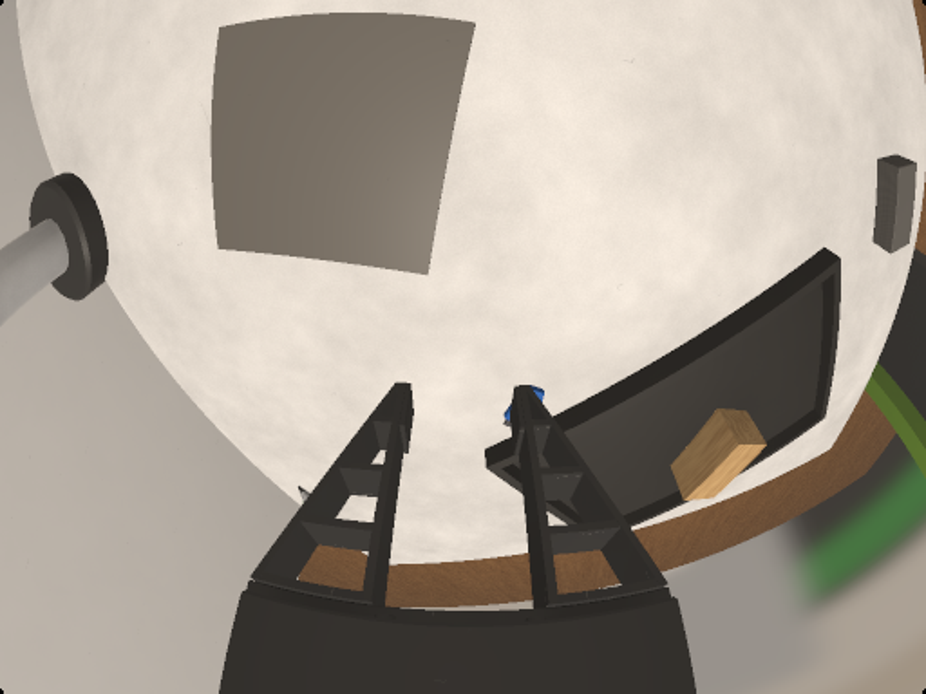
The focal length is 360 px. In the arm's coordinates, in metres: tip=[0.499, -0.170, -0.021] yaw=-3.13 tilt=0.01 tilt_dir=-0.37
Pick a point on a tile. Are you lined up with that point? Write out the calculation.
Tile: pixel (335, 134)
Going straight down, the gripper lands at: (463, 335)
Error right in the image ≈ -0.054 m
Error up in the image ≈ 0.099 m
Image right, in the arm's axes = (cos(yaw), sin(yaw)) = (cos(-3.13), sin(-3.13)) = (-1.000, -0.012)
Image up, in the arm's axes = (-sin(yaw), cos(yaw)) = (0.012, -1.000)
Move = error right · image right + error up · image up = -0.054 · (-1.000, -0.012) + 0.099 · (0.012, -1.000) = (0.055, -0.098) m
Target = tip + move = (0.499, -0.170) + (0.055, -0.098) = (0.554, -0.268) m
Distance to move = √(0.055² + (-0.098)²) = 0.112 m
Lined up (within 0.02 m)? 0.112 ≥ 0.02, so no
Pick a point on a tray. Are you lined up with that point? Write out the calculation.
Tray: pixel (737, 380)
Going straight down, the gripper lands at: (463, 335)
Error right in the image ≈ 0.188 m
Error up in the image ≈ -0.026 m
Image right, in the arm's axes = (cos(yaw), sin(yaw)) = (cos(-3.13), sin(-3.13)) = (-1.000, -0.012)
Image up, in the arm's axes = (-sin(yaw), cos(yaw)) = (0.012, -1.000)
Move = error right · image right + error up · image up = 0.188 · (-1.000, -0.012) + (-0.026) · (0.012, -1.000) = (-0.188, 0.024) m
Target = tip + move = (0.499, -0.170) + (-0.188, 0.024) = (0.311, -0.146) m
Distance to move = √((-0.188)² + 0.024²) = 0.190 m
Lined up (within 0.02 m)? 0.190 ≥ 0.02, so no
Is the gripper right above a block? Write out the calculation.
Block: pixel (717, 454)
Going straight down, the gripper lands at: (463, 335)
Error right in the image ≈ 0.181 m
Error up in the image ≈ -0.073 m
Image right, in the arm's axes = (cos(yaw), sin(yaw)) = (cos(-3.13), sin(-3.13)) = (-1.000, -0.012)
Image up, in the arm's axes = (-sin(yaw), cos(yaw)) = (0.012, -1.000)
Move = error right · image right + error up · image up = 0.181 · (-1.000, -0.012) + (-0.073) · (0.012, -1.000) = (-0.182, 0.071) m
Target = tip + move = (0.499, -0.170) + (-0.182, 0.071) = (0.317, -0.099) m
Distance to move = √((-0.182)² + 0.071²) = 0.195 m
Lined up (within 0.02 m)? 0.195 ≥ 0.02, so no
